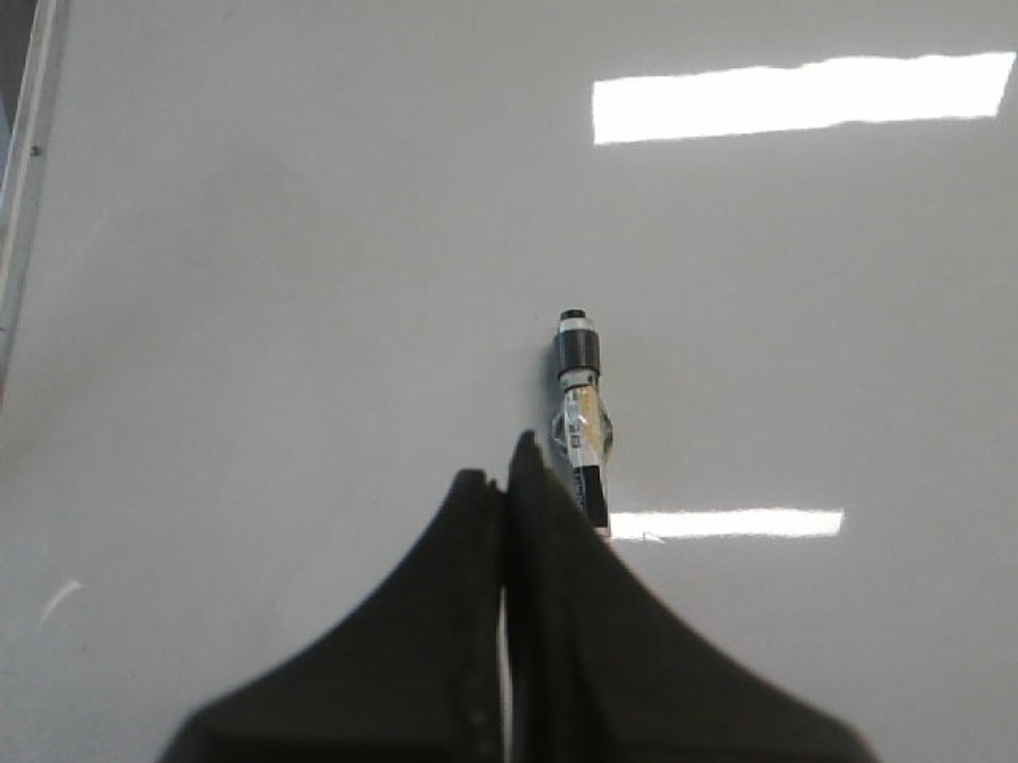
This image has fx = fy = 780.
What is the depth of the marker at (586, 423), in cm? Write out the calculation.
Physical span ≈ 2.9 cm
Edge pixels: (552, 423), (610, 423)
Apparent span = 610 - 552 = 58 px
Depth = focal length × physical span / apparent span = 780 × 2.9 / 58 = 39.0 cm
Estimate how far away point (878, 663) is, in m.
0.359
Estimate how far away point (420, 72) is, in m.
0.469
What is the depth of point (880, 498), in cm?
38.0
